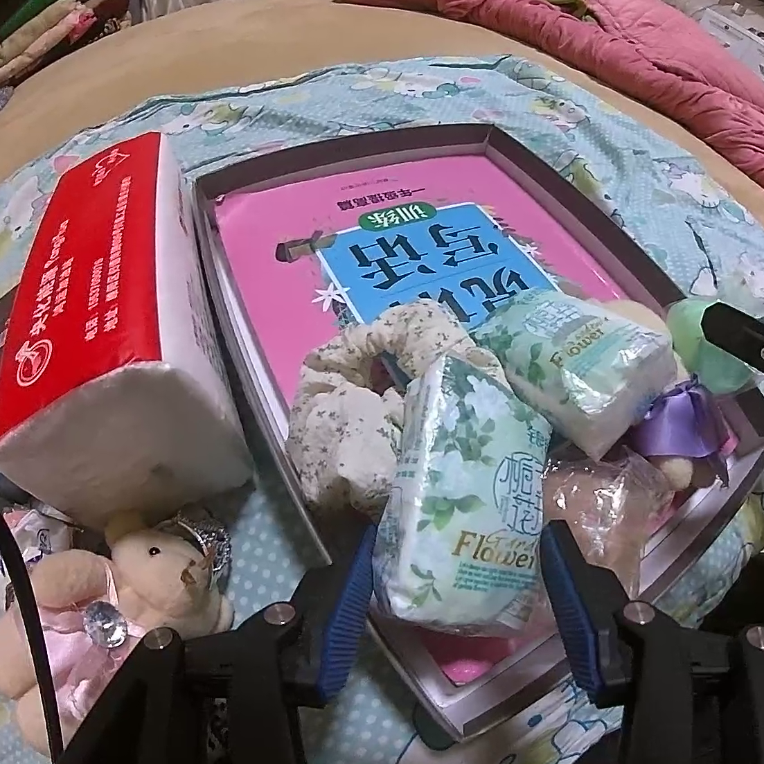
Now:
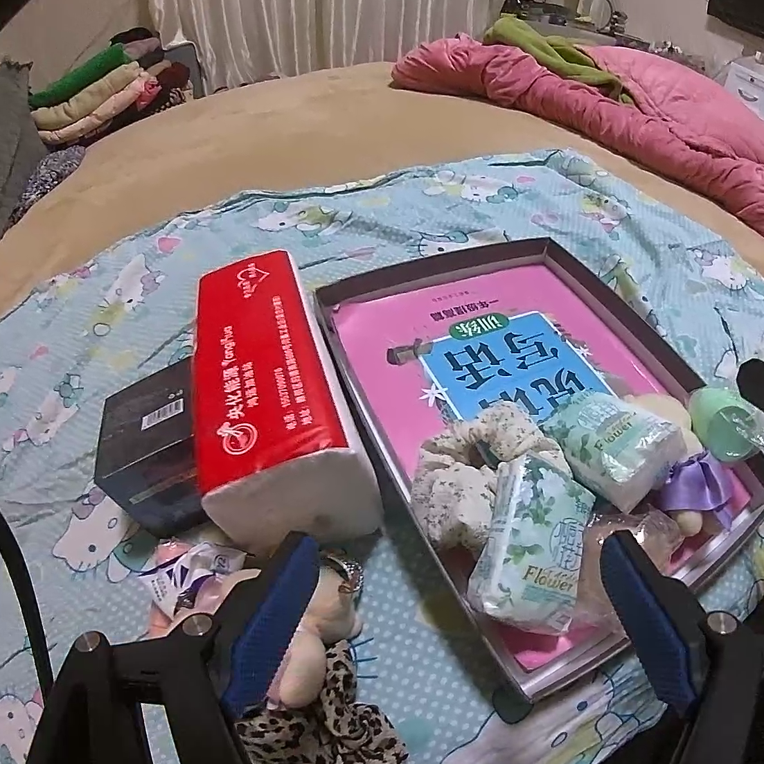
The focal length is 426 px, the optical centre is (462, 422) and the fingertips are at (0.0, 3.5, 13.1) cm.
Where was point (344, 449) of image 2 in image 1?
[154, 363]
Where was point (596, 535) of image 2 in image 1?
[553, 491]
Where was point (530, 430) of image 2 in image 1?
[457, 337]
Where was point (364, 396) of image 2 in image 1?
[241, 302]
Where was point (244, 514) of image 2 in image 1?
[46, 471]
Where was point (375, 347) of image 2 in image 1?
[262, 242]
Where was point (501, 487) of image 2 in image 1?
[410, 412]
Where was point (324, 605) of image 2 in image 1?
[170, 594]
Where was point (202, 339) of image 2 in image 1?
[37, 242]
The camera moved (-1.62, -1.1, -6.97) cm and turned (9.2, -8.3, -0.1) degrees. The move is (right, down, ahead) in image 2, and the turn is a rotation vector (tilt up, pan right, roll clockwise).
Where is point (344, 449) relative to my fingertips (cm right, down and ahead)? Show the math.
Same point in image 1: (154, 363)
Lens distortion: too large to triangulate
Estimated depth ≈ 16.6 cm
Right of the camera = (x − centre x) × depth ÷ focal length = (344 − 462) × 16.6 ÷ 426 = -4.6 cm
Down from the camera = (y − centre y) × depth ÷ focal length = (449 − 422) × 16.6 ÷ 426 = 1.1 cm
From the fingertips = (right, down, depth) − fingertips = (-4.6, 1.1, 16.6) − (0.0, 3.5, 13.1) = (-4.6, -2.4, 3.5) cm
Is that point where the fingertips would close? no
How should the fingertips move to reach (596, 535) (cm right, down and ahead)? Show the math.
Same point in image 1: (553, 491)
Lens distortion: too large to triangulate
Estimated depth ≈ 19.5 cm
Right of the camera ≈ 6.5 cm
Down from the camera ≈ 5.5 cm
From the fingertips = (right, down, depth) − fingertips = (6.5, 5.5, 19.5) − (0.0, 3.5, 13.1) = (6.5, 2.0, 6.4) cm
Is that point where the fingertips would close? no
